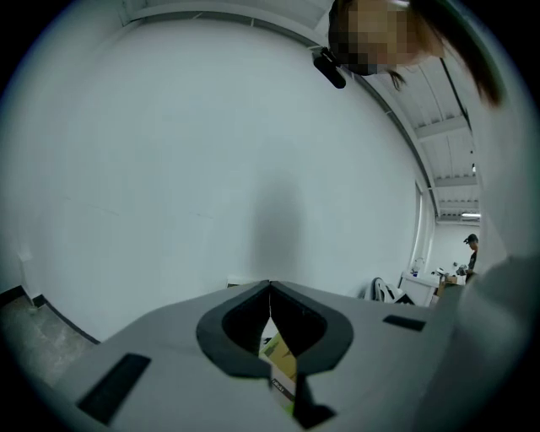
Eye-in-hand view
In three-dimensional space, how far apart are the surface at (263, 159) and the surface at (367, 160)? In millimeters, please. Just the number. 807
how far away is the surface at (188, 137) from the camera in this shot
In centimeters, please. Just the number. 38.6
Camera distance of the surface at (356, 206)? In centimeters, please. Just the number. 68.8
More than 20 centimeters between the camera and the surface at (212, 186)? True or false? true
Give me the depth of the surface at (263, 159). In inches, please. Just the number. 19.2
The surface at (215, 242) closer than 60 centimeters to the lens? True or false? true
